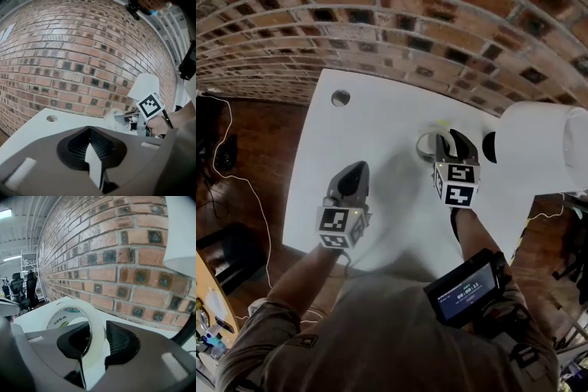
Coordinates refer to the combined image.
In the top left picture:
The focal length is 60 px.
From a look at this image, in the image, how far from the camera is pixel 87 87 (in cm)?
33.4

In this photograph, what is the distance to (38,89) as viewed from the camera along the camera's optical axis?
0.793ft

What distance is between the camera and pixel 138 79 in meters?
0.315

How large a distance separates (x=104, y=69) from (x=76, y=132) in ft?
1.175

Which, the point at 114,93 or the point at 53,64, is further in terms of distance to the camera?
the point at 114,93

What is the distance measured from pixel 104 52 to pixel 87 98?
0.317 meters

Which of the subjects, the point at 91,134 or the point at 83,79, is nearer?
the point at 91,134

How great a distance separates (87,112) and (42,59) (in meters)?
0.447

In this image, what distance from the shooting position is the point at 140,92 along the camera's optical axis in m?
0.281

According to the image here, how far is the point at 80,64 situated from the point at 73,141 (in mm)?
345

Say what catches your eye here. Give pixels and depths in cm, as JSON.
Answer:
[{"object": "tape", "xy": [113, 116], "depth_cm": 22.8}]

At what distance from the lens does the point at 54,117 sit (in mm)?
241

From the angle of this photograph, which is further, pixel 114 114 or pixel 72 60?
pixel 72 60

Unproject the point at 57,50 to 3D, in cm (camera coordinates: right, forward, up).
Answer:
(-22.8, 22.8, 28.6)

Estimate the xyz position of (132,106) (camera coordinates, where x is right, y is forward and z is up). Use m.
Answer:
(0.303, 0.478, -0.071)

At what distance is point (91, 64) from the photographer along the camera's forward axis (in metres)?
0.309

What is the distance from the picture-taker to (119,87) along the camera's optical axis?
39.7 centimetres

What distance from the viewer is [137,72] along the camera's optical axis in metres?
0.420
